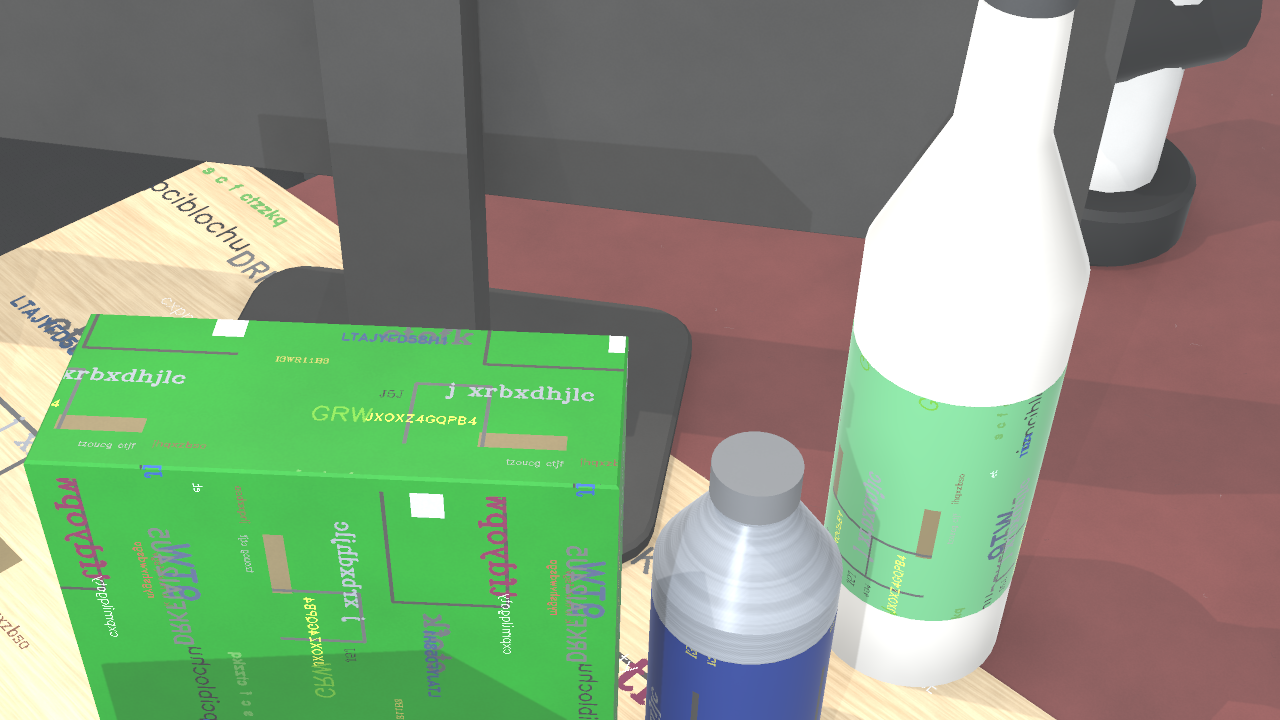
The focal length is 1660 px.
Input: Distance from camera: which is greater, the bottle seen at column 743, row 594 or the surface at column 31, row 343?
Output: the surface at column 31, row 343
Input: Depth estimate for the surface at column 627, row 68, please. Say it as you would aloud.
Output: six hundred thirty-two millimetres
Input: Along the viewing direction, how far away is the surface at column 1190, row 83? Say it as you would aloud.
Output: one thousand fifteen millimetres
